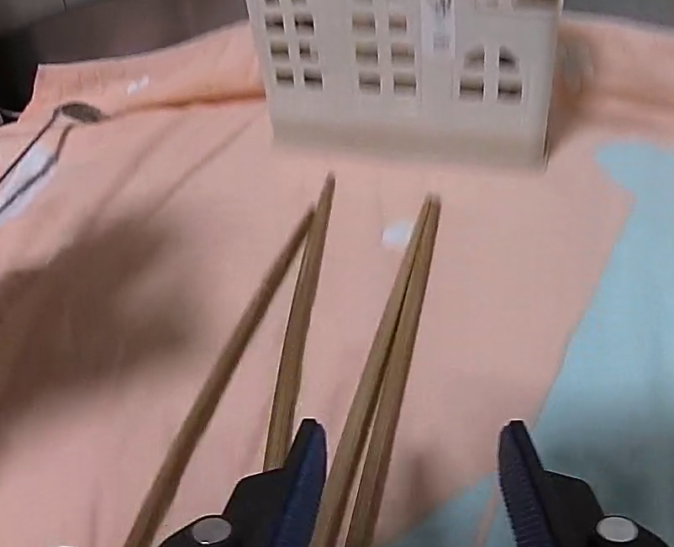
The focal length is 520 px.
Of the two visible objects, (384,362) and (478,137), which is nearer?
(384,362)

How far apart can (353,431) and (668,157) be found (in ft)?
0.94

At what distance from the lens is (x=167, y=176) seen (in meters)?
0.35

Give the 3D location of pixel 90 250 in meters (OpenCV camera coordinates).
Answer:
(-0.156, -0.016, 0.301)

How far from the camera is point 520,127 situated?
284mm

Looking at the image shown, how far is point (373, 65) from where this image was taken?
28.7 centimetres

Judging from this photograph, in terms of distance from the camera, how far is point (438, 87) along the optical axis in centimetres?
28.2

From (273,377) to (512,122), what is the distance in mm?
197

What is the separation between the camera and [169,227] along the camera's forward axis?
0.30 meters

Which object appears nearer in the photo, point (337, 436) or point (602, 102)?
point (337, 436)

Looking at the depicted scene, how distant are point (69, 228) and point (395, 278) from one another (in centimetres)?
23.3

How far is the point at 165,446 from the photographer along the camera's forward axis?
0.19 m

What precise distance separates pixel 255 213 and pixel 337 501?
0.18 m

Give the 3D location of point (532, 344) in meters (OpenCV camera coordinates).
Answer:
(0.081, 0.030, 0.204)

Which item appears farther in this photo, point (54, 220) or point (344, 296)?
point (54, 220)

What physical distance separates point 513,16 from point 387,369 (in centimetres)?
19.2

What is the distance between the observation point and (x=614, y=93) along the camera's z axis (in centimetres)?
34.4

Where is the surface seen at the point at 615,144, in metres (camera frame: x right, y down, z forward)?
(0.191, -0.093, 0.316)

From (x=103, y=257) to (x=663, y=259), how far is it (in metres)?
0.32

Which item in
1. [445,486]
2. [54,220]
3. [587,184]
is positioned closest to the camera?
[445,486]

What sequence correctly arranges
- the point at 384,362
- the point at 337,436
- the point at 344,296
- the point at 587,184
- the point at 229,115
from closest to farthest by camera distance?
the point at 337,436, the point at 384,362, the point at 344,296, the point at 587,184, the point at 229,115

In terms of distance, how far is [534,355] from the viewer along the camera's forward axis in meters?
0.20

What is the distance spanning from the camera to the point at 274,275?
25.8 centimetres
